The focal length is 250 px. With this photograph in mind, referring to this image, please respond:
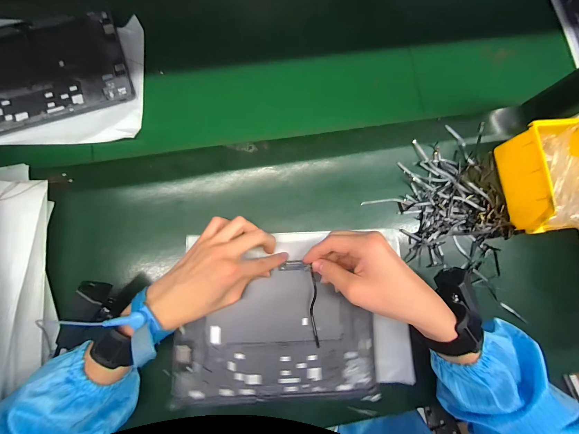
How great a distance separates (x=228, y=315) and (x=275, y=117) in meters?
0.380

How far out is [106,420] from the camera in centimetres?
26.4

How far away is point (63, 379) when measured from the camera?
0.806 ft

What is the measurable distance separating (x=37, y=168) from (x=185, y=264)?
252 millimetres

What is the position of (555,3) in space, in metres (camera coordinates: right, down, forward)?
(0.474, -0.380, 0.447)

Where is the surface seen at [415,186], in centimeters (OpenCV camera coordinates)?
(18.3, -4.4, 36.5)

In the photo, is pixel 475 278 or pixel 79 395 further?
pixel 475 278

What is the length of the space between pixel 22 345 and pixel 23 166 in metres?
0.222

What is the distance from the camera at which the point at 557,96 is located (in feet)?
1.125

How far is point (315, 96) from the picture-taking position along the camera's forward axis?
1.663 ft

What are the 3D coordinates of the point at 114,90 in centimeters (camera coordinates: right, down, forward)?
(-25.6, -18.6, 36.9)

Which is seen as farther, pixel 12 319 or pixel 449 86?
pixel 449 86

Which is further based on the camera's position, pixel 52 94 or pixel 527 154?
pixel 52 94

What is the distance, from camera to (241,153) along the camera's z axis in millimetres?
358

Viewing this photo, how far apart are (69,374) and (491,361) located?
1.393ft

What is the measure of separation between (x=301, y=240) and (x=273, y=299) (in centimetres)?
8.9

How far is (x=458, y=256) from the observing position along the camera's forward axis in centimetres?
36.1

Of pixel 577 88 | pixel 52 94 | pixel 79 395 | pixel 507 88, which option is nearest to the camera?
pixel 79 395

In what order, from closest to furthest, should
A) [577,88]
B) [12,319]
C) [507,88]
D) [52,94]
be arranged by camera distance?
[12,319], [577,88], [52,94], [507,88]

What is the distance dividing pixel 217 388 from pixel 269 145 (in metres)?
0.329

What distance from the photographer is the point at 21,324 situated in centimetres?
28.5

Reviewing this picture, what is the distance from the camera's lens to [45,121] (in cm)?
35.7

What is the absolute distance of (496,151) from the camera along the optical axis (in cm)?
37.6
